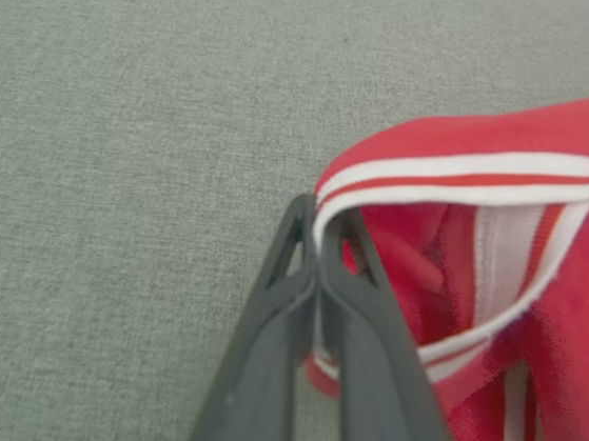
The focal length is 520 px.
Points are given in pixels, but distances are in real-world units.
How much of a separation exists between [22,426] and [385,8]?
24.7 centimetres

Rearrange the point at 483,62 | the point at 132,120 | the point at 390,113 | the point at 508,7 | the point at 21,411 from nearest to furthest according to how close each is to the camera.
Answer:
the point at 21,411, the point at 132,120, the point at 390,113, the point at 483,62, the point at 508,7

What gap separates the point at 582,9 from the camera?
12.76 inches

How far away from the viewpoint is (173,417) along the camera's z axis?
5.13 inches

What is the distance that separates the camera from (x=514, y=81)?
0.778 feet

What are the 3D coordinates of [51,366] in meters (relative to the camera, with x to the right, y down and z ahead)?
(-0.062, 0.037, 0.133)

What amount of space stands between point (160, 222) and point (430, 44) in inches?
6.49

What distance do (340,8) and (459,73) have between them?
0.240 feet

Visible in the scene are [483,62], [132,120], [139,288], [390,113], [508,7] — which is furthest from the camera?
[508,7]

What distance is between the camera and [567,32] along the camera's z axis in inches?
11.38

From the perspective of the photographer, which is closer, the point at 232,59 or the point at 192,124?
the point at 192,124

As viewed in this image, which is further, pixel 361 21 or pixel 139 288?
pixel 361 21

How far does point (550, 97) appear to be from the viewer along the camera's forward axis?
23.2 centimetres

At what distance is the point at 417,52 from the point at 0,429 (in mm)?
219

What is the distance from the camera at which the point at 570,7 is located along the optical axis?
1.060 ft

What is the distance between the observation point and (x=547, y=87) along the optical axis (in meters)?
0.238

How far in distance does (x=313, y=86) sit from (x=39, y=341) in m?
0.138

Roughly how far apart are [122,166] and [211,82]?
0.055 m

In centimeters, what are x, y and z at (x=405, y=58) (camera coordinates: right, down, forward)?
(5.2, -7.7, 23.5)

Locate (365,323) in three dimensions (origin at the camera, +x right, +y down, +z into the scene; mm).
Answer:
(10, 15, 73)

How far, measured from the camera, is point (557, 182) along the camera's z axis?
108mm

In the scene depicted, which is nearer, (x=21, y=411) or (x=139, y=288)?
(x=21, y=411)

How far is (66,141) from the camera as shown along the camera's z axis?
0.176 metres
